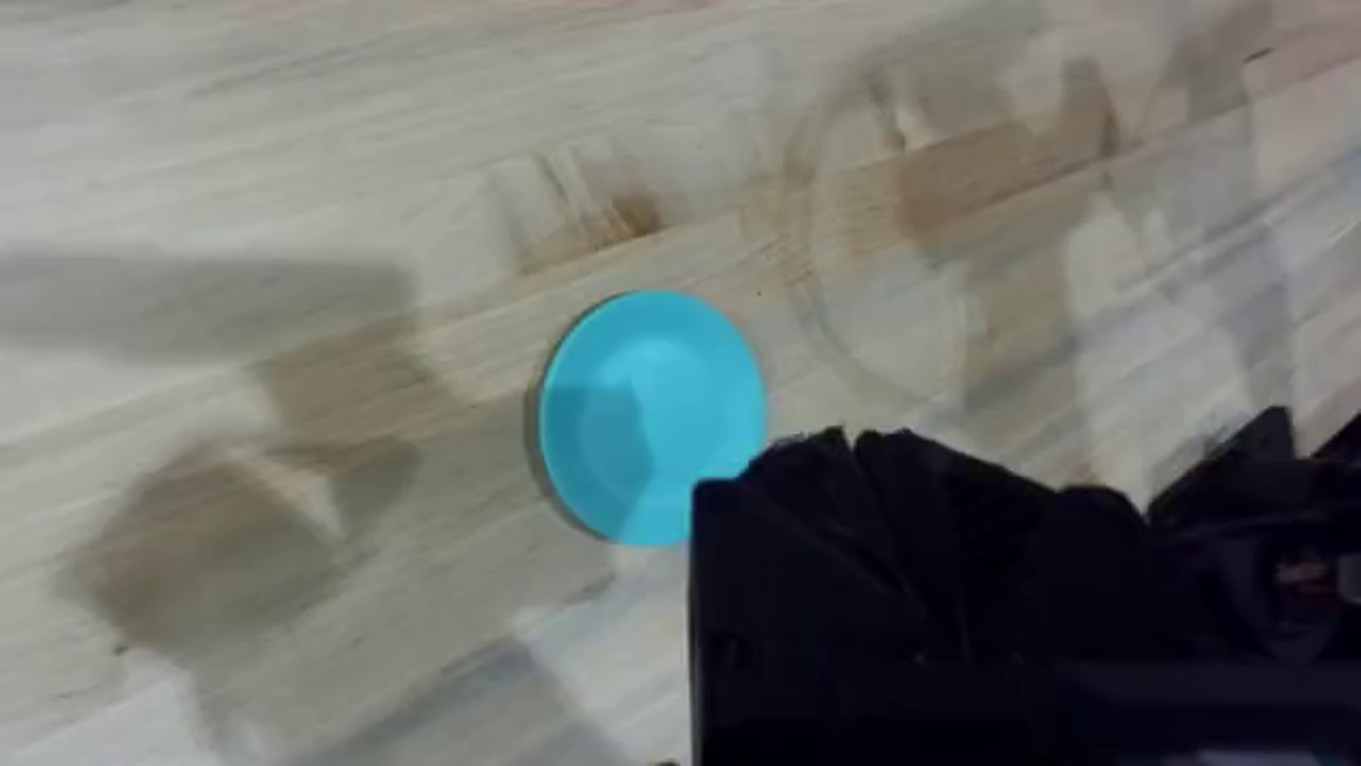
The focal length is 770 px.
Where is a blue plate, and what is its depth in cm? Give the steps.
Position in the image: (653, 394)
Edges: (568, 508), (724, 317)
Apparent span = √((724 - 568)² + (508 - 317)²) = 247 px
True span ≈ 11.4 cm
Distance from the camera = focal length × true span / apparent span = 770 × 11.4 / 247 = 35.5 cm
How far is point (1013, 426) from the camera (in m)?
0.48
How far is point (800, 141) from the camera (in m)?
0.39
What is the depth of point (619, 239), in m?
0.35
